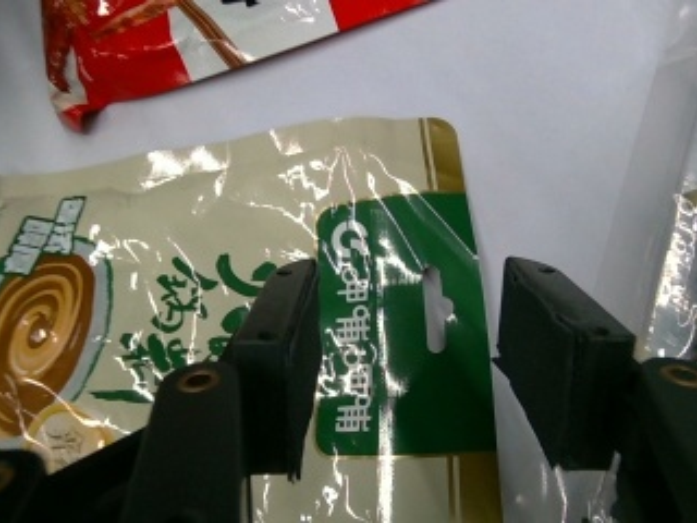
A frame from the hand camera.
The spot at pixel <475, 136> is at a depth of 14.8 cm.
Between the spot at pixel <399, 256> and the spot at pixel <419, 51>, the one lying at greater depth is the spot at pixel <419, 51>.
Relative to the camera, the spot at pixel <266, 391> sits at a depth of 7.2 cm.
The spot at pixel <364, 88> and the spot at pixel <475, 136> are 4.3 cm apart.
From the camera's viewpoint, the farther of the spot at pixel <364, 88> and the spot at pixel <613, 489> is the spot at pixel <364, 88>.
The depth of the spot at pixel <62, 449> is 13.4 cm.
